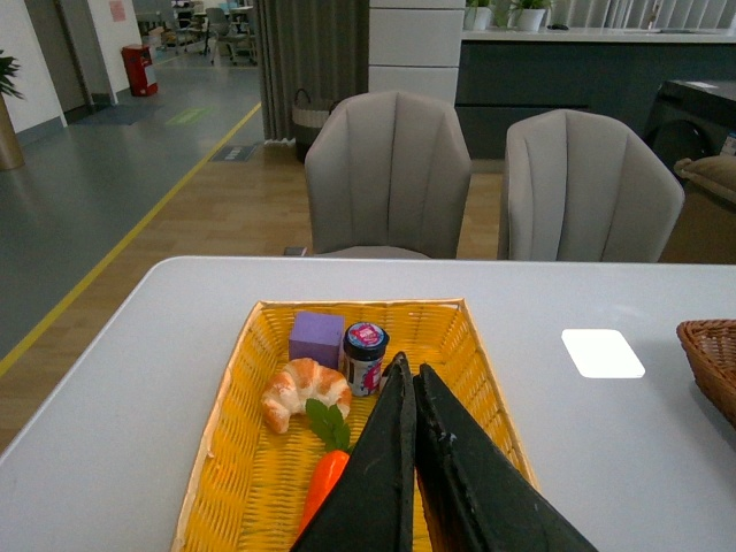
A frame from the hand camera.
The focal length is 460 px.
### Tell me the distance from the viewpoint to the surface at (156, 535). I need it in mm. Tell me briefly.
Depth: 395 mm.

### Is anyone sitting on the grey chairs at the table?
No, nobody is sitting on them.

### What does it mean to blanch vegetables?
It means boiling them briefly and then cooling them quickly in ice water.

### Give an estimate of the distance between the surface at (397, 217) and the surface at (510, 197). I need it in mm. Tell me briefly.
Somewhere around 331 mm.

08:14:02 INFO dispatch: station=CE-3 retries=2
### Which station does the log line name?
The log line names station CE-3.

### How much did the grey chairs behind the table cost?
Can't tell from the photo.

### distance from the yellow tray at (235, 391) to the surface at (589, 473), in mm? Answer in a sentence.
It comes to 368 mm.

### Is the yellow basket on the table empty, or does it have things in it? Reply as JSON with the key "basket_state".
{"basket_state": "has things in it"}

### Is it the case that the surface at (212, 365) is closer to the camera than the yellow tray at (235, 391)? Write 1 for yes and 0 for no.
0

